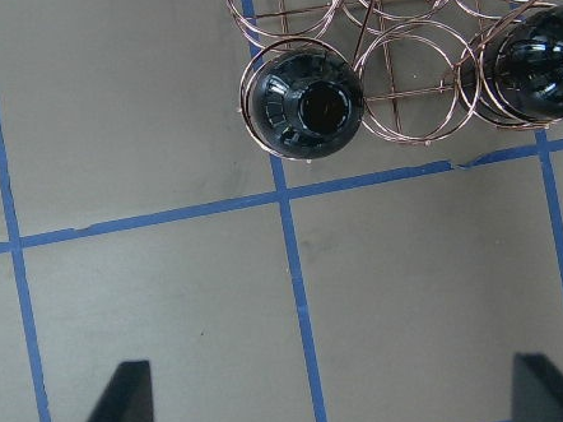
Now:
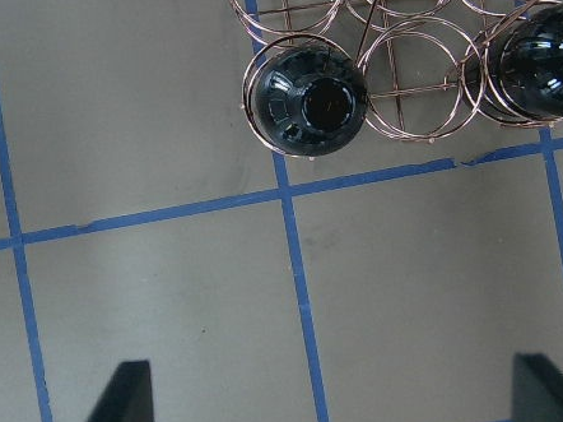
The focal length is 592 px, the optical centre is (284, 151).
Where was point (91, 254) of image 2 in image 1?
[89, 257]
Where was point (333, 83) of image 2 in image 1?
[328, 86]
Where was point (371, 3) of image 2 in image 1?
[367, 6]
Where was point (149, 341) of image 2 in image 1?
[148, 343]
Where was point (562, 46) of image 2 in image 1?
[556, 49]
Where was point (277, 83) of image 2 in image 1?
[273, 86]
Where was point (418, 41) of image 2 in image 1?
[414, 44]
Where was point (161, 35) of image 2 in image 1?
[158, 39]
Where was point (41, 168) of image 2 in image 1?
[39, 172]
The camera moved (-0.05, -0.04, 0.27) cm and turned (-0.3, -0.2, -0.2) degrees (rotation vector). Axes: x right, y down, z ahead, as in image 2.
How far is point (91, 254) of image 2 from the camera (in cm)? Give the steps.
Same point in image 1: (89, 257)
Lens distortion: small
Corrected for the turn = (89, 257) rotated by (0.3, 0.2, 0.2) degrees = (91, 253)
Shift in y = 253 − 254 = -1 px, too small to triangulate
Depth ≈ 53.1 cm
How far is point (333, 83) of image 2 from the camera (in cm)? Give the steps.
Same point in image 1: (328, 86)
Lens distortion: small
Corrected for the turn = (328, 86) rotated by (0.3, 0.2, 0.2) degrees = (330, 83)
Shift in x = 330 − 333 = -3 px, too small to triangulate
Depth ≈ 27.4 cm
